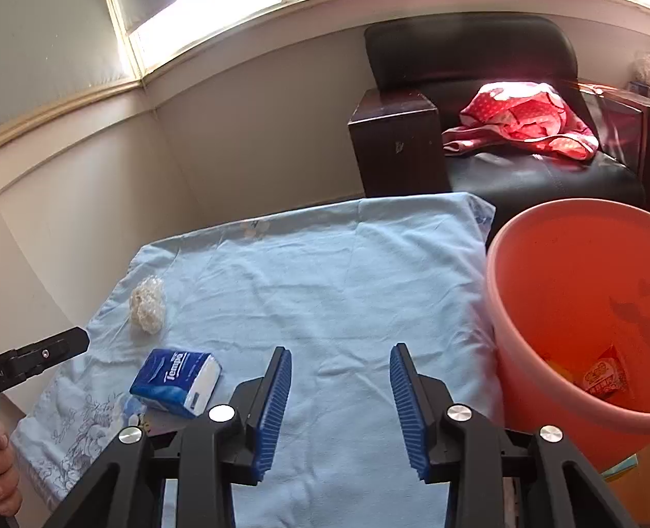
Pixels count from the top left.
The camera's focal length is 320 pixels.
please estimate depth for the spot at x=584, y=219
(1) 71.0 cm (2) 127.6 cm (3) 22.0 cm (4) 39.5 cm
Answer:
3
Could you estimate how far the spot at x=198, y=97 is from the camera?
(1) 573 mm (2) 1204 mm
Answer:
2
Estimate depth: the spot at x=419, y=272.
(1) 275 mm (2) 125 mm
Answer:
1
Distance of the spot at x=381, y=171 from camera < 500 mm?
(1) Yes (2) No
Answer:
2
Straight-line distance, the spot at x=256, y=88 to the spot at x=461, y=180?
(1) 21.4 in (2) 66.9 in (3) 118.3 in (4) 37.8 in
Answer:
4
